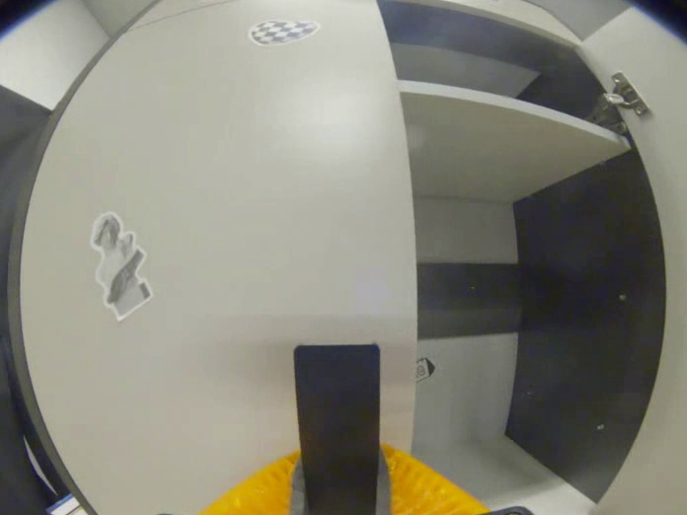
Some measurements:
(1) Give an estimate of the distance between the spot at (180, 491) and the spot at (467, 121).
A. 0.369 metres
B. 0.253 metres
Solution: A. 0.369 metres
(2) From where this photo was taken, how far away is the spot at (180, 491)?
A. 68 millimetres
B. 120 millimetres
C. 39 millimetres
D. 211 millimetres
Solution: B. 120 millimetres
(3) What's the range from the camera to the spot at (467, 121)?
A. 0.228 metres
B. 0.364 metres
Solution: A. 0.228 metres
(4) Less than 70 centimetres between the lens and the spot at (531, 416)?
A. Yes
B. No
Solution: A. Yes
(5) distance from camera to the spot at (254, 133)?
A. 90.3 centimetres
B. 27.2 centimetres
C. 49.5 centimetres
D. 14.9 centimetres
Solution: D. 14.9 centimetres
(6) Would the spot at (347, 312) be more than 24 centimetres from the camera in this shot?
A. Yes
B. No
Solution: B. No
